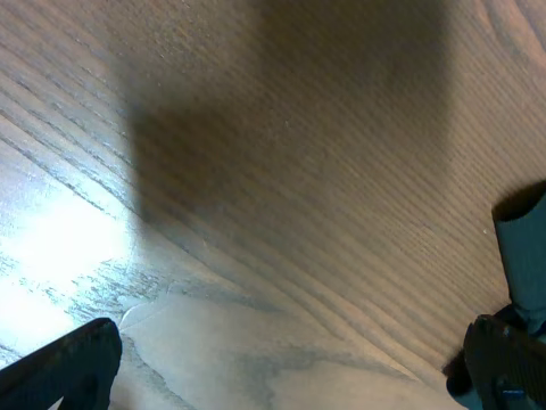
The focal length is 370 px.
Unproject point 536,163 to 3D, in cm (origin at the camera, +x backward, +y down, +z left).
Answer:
(-21.1, -2.5, -15.8)

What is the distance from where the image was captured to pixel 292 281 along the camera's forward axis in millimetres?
188

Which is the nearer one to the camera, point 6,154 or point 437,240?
point 6,154

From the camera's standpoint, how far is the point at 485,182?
20.5cm

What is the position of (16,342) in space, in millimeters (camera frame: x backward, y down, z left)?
(-162, 59, 109)

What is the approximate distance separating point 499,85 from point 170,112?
17.3 centimetres

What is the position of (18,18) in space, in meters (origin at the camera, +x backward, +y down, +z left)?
(-0.138, -0.067, 0.092)

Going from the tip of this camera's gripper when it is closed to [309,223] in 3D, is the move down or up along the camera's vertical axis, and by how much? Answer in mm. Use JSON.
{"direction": "up", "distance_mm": 25}

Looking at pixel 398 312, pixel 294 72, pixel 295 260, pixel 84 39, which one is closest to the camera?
pixel 84 39

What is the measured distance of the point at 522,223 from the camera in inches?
8.37

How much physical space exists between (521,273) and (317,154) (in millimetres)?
156

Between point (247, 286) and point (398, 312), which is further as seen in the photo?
point (398, 312)

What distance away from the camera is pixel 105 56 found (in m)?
0.147

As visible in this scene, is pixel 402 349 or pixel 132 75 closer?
pixel 132 75

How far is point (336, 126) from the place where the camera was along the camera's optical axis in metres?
0.176

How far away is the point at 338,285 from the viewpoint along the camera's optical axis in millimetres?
195

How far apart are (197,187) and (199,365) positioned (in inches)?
3.53

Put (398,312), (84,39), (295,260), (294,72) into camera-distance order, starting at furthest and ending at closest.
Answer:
(398,312)
(295,260)
(294,72)
(84,39)

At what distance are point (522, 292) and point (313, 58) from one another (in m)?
0.195

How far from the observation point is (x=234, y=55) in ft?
0.519

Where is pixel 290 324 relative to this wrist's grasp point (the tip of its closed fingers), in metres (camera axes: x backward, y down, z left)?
(-0.098, 0.028, -0.005)

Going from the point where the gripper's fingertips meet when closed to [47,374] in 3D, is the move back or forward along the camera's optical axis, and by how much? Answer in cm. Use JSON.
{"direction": "back", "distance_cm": 2.4}

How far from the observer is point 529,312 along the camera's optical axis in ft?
0.756

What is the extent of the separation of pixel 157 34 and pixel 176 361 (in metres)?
0.148

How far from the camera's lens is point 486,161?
0.661 ft

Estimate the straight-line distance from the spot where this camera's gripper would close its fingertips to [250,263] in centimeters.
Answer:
8.7

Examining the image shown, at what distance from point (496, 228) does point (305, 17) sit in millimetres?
162
